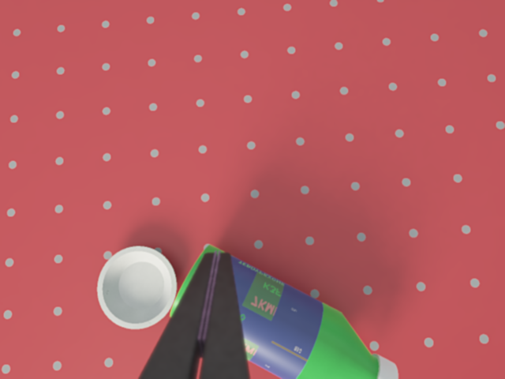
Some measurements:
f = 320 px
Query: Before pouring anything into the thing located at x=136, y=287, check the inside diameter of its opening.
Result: 5.8cm.
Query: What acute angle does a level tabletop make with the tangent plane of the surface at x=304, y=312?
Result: 45°.
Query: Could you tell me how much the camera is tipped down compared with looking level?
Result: 82°.
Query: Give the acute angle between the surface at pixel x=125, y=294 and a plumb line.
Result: 89°.
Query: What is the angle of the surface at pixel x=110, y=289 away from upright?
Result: 43°.
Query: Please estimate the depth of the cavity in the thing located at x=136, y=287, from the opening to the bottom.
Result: 1.0cm.
